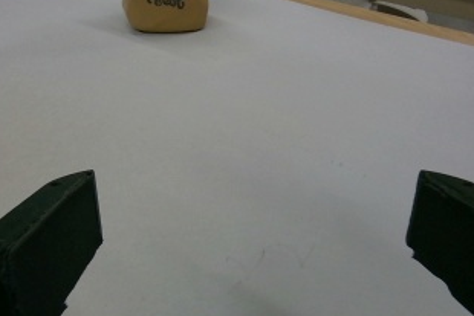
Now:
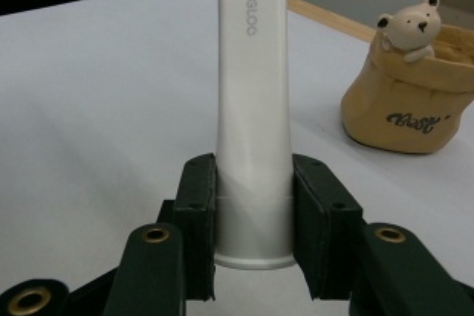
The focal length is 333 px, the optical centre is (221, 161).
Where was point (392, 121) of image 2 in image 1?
[152, 2]
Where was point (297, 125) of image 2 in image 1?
[91, 29]
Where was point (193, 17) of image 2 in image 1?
out of view
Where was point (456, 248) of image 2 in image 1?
[202, 77]
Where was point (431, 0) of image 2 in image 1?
out of view
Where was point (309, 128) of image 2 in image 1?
[102, 29]
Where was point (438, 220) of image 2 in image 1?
[193, 65]
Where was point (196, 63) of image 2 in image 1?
[0, 0]
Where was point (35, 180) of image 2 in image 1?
out of view
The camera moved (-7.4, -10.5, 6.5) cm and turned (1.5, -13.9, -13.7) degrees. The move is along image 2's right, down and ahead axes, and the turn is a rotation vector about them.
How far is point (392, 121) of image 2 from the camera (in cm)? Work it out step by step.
In image 1: (152, 2)
Lens distortion: small
Without the rotation = (152, 2) rotated by (-1.5, 13.9, 13.7) degrees = (271, 12)
Parallax in x = 271 - 392 = -121 px
Pixels from centre = 271 - 221 = 50 px
Depth = (focal length * move right - pixels from centre * move ahead) / parallax = (333 * (-7.4) - 50 * 6.5) / (-121) = (-2464.2 - 325) / (-121) = -2789.2 / (-121) = 23.1 cm
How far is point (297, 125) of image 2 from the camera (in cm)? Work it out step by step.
In image 1: (91, 29)
Lens distortion: small
Without the rotation = (91, 29) rotated by (-1.5, 13.9, 13.7) degrees = (209, 29)
Parallax in y = 29 - 125 = -96 px
Pixels from centre = 29 - 161 = -132 px
Depth = (focal length * move down - pixels from centre * move ahead) / parallax = (333 * (-10.5) - (-132) * 6.5) / (-96) = (-3496.5 - (-858)) / (-96) = -2638.5 / (-96) = 27.5 cm
